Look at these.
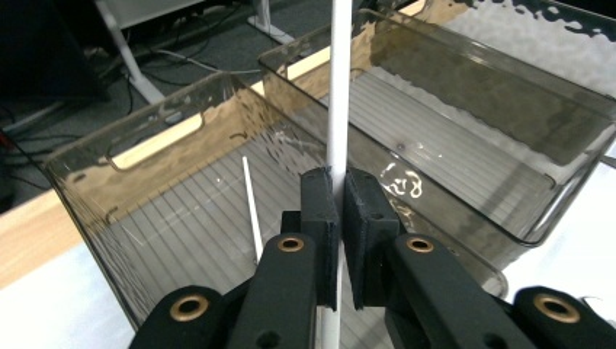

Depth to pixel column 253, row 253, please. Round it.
~0.25 m
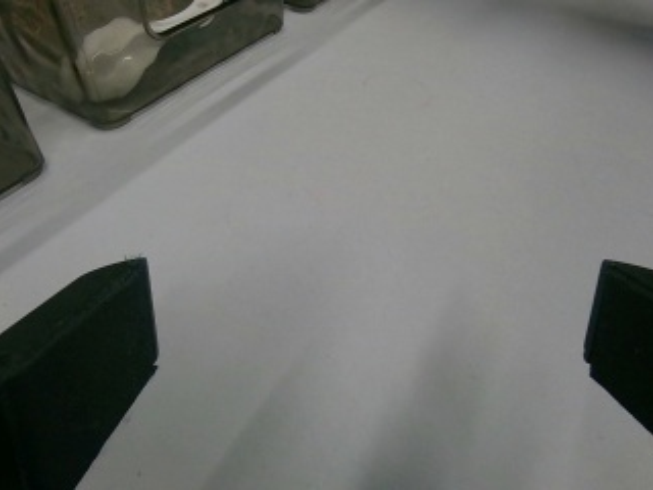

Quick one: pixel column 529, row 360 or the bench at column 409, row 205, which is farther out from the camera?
the bench at column 409, row 205
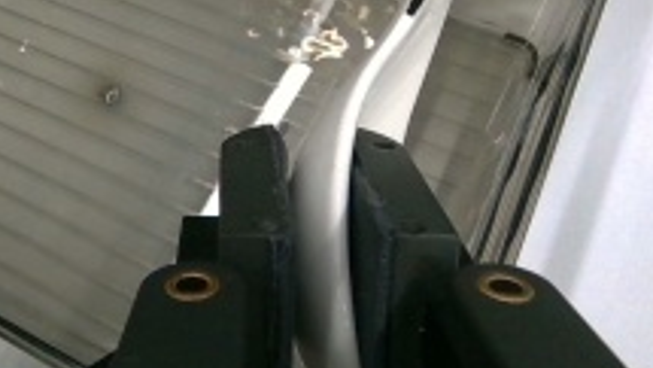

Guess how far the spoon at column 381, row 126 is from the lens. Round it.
~0.11 m
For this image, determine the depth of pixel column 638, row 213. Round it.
~0.21 m
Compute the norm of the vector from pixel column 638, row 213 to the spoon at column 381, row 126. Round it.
~0.13 m
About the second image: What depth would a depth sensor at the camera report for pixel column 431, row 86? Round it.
~0.26 m
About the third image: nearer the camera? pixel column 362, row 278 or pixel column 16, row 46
pixel column 362, row 278
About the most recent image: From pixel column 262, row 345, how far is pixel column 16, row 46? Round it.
~0.20 m
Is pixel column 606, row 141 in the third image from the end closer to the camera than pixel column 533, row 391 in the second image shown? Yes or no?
no
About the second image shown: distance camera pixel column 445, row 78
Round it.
~0.27 m
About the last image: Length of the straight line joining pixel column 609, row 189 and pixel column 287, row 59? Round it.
~0.11 m
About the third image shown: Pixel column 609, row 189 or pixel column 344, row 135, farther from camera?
pixel column 609, row 189
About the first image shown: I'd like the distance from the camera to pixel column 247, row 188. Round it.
~0.29 m
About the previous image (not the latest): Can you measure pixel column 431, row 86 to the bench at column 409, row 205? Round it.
~0.11 m
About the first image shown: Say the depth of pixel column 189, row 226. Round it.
~0.27 m
